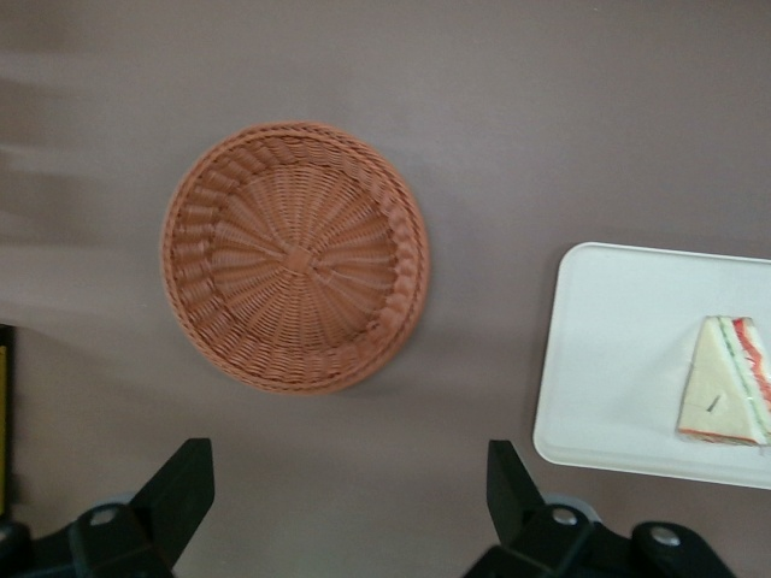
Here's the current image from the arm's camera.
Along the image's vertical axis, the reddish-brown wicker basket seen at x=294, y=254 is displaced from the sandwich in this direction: up.
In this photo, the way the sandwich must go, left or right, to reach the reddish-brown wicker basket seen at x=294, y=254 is left.
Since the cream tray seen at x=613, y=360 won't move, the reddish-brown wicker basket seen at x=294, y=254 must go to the right in the image to meet it.
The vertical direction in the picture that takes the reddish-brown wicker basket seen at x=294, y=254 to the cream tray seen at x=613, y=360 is down.
